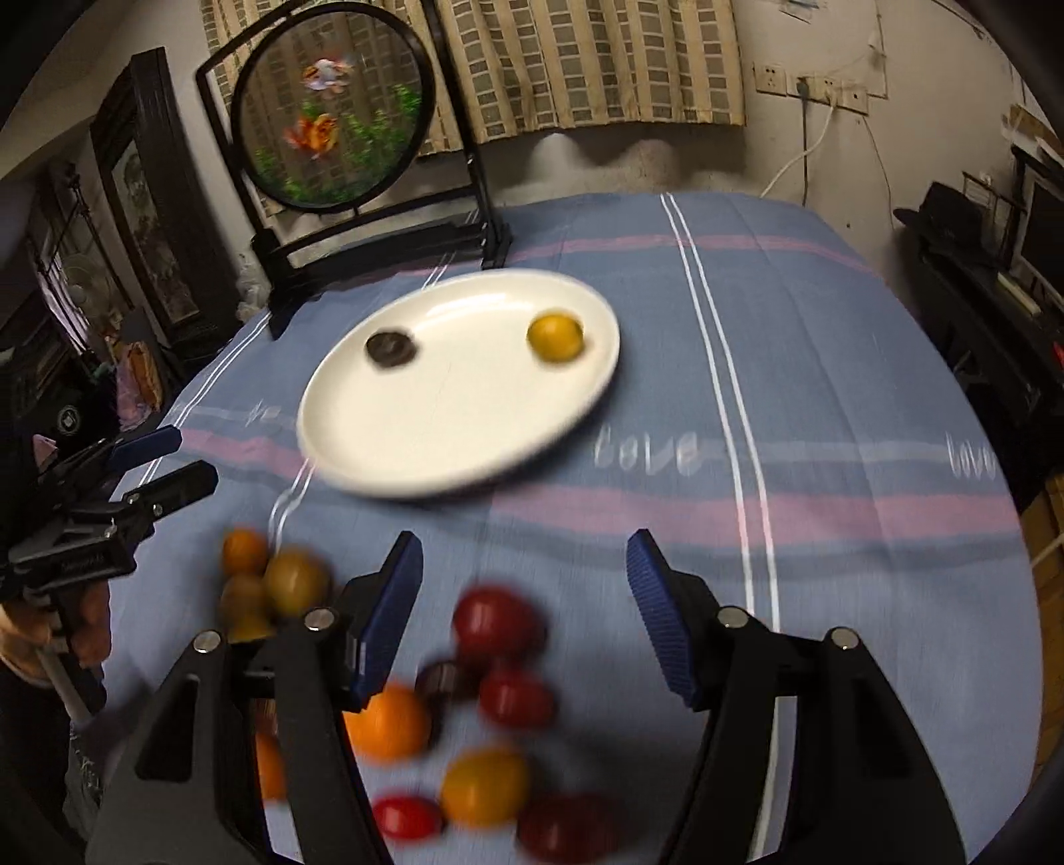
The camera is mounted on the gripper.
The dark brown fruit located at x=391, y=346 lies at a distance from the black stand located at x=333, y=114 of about 33.0 centimetres.
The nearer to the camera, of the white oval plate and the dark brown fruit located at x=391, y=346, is the white oval plate.
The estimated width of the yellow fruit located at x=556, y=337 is 4.2 centimetres.
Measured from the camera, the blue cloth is 21.7 centimetres away.
